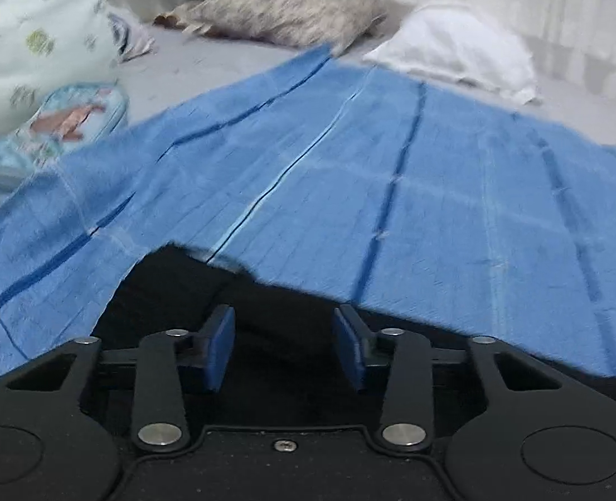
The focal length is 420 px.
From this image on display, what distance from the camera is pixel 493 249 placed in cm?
34.3

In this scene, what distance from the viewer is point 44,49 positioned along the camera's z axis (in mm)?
423

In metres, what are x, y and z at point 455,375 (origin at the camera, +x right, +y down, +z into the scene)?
(0.033, 0.029, 0.087)

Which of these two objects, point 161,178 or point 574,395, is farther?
point 161,178

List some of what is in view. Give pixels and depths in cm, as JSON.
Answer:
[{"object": "patterned pillow", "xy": [287, 4], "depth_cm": 94.2}, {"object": "blue checked cloth", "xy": [398, 174], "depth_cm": 43.3}]

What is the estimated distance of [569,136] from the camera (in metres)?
0.614

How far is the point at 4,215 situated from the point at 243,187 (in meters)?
0.211

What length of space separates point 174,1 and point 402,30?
3.397 ft

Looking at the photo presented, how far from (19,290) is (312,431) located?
0.254 metres

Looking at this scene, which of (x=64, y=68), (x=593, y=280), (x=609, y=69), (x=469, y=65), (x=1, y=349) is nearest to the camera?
(x=1, y=349)

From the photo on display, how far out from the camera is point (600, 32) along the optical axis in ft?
3.799

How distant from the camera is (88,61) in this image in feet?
1.657

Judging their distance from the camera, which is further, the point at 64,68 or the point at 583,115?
the point at 583,115

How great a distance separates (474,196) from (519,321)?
0.587 feet

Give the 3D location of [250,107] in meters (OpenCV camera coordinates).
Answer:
(-0.077, -0.190, 0.529)

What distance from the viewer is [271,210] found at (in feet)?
1.154

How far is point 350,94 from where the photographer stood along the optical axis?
2.045 ft

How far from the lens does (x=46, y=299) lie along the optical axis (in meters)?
0.232
